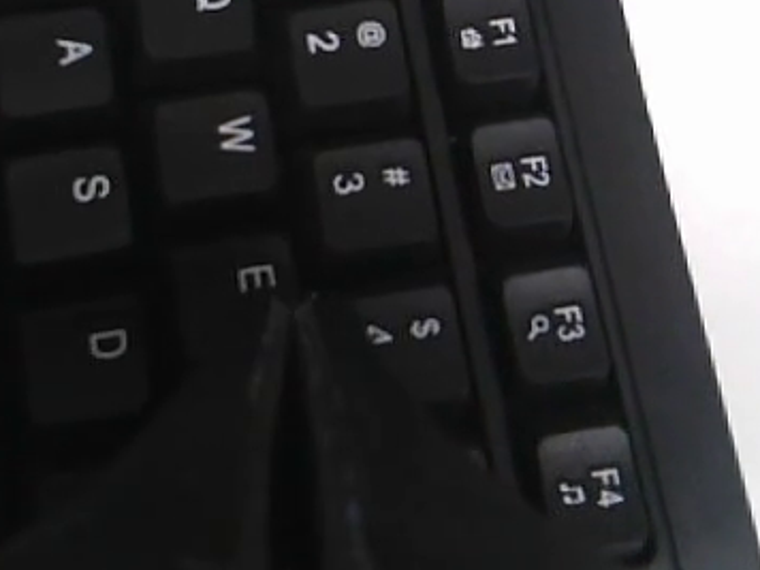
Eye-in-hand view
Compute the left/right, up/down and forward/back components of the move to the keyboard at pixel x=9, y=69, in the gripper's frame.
0.035m to the left, then 0.034m up, then 0.029m forward

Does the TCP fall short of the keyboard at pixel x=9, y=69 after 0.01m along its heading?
Yes

